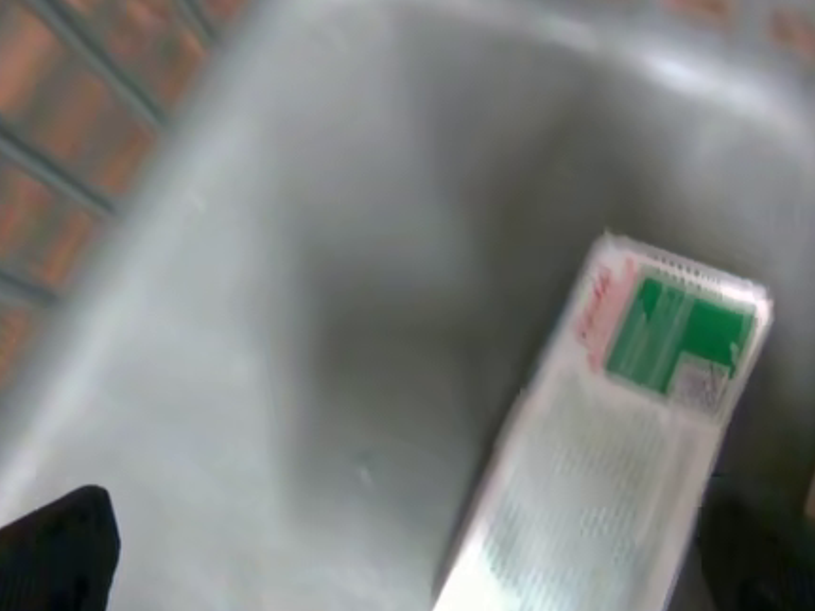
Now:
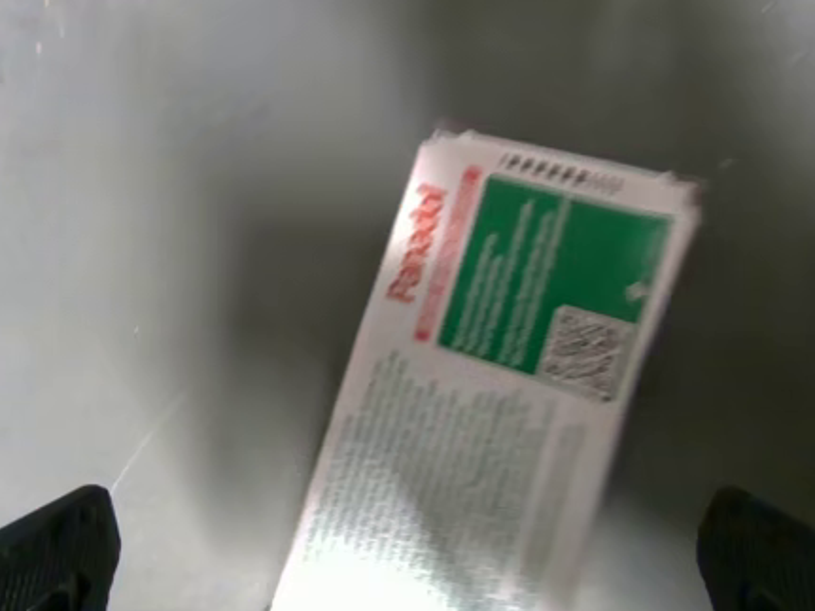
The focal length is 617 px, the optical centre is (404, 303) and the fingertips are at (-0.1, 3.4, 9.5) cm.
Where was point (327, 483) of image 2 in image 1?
[521, 459]
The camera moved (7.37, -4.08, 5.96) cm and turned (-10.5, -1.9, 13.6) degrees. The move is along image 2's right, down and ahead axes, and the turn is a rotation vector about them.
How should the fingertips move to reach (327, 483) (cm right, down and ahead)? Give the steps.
Match in image 1: (521, 459)
Lens distortion: small
Without the rotation = (521, 459) rotated by (10.5, 1.9, -13.6) degrees = (559, 311)
Disparity in x = 559 − 327 = 232 px
Pixels from centre = 559 − 404 = 155 px
Depth = (focal length × move right − pixels from centre × move ahead) ÷ disparity = (617 × 7.37 − 155 × 5.96) ÷ 232 = (4547.29 − 923.8) ÷ 232 = 3623.49 ÷ 232 = 15.6 cm
Right of the camera = (x − centre x) × depth ÷ focal length = (327 − 404) × 15.6 ÷ 617 = -1.9 cm
Down from the camera = (y − centre y) × depth ÷ focal length = (483 − 303) × 15.6 ÷ 617 = 4.6 cm
From the fingertips = (right, down, depth) − fingertips = (-1.9, 4.6, 15.6) − (-0.1, 3.4, 9.5) = (-1.8, 1.2, 6.1) cm
Between the fingers? no
